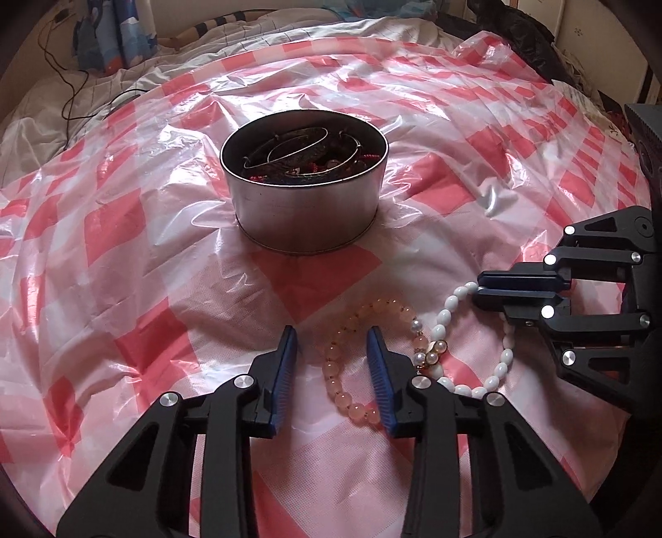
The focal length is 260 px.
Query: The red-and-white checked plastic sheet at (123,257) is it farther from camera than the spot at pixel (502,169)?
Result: No.
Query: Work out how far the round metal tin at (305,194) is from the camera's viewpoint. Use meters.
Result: 0.110m.
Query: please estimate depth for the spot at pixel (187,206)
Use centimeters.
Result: 14.9cm.
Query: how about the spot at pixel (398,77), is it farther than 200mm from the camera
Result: Yes.
